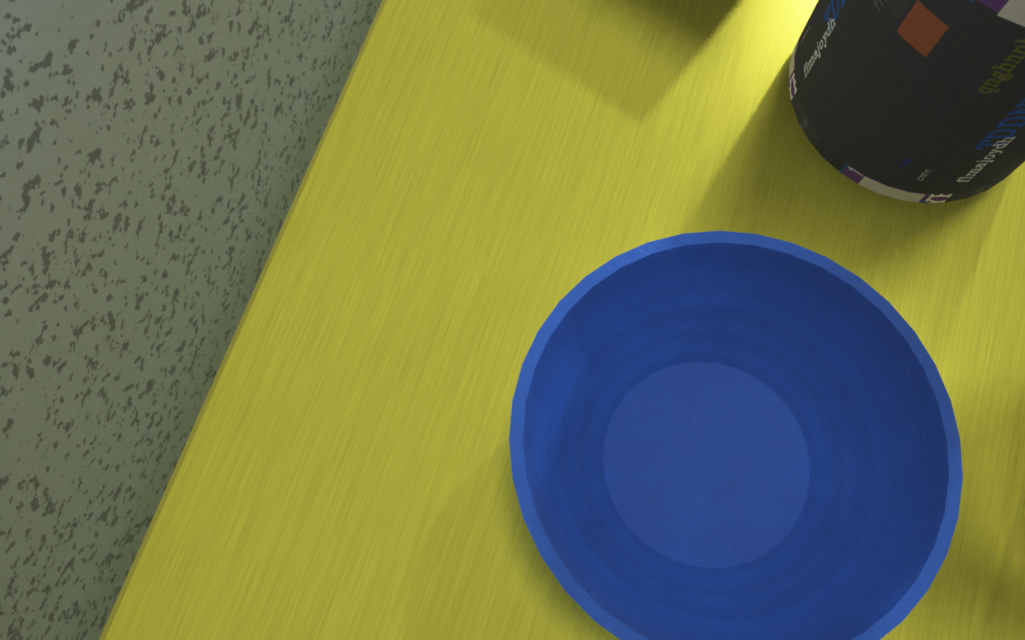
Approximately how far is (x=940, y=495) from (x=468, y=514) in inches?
4.31

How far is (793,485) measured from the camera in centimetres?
23.3

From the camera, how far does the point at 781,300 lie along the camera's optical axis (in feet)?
0.758

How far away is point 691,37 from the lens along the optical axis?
10.94 inches

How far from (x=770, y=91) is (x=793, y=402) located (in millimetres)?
94

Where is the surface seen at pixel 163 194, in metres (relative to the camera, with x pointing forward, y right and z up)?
(0.604, -0.226, 0.081)

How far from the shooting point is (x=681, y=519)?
0.755 feet

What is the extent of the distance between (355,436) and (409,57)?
0.113m

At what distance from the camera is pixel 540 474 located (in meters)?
0.213

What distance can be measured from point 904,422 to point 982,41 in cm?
8.6

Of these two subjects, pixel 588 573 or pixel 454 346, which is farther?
pixel 454 346

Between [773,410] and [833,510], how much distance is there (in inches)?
1.12

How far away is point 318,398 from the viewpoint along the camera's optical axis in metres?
0.242

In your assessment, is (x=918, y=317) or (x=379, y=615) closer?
(x=379, y=615)

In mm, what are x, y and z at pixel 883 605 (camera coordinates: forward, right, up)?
(199, 79, -61)

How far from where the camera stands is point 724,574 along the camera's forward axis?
225mm

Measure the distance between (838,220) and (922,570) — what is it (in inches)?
4.02

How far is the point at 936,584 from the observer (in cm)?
23.0

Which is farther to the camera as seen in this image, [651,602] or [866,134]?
[866,134]

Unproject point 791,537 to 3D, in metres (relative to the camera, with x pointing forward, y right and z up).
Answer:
(0.228, 0.068, -0.053)

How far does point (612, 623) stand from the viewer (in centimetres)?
19.4
